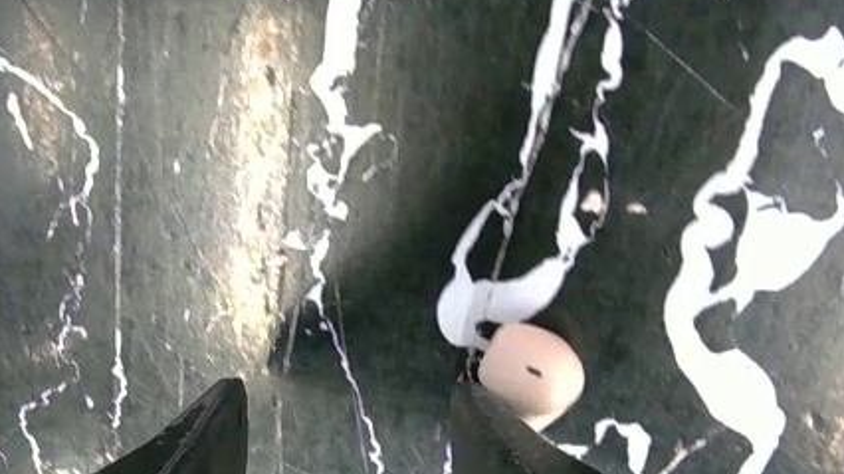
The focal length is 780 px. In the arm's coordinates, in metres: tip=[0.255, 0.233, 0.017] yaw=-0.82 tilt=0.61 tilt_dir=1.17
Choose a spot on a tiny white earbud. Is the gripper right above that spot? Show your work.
Tiny white earbud: pixel (531, 367)
Going straight down, the gripper lands at: (355, 381)
Error right in the image ≈ 0.035 m
Error up in the image ≈ 0.008 m
Image right, in the arm's axes = (cos(yaw), sin(yaw)) = (cos(-0.82), sin(-0.82)) = (0.682, -0.731)
Image up, in the arm's axes = (-sin(yaw), cos(yaw)) = (0.731, 0.682)
Move = error right × image right + error up × image up = 0.035 × (0.682, -0.731) + 0.008 × (0.731, 0.682) = (0.030, -0.020) m
Goal = tip + move = (0.255, 0.233) + (0.030, -0.020) = (0.285, 0.213) m
Distance to move = √(0.030² + (-0.020)²) = 0.036 m
Lined up (within 0.02 m)? 0.036 ≥ 0.02, so no
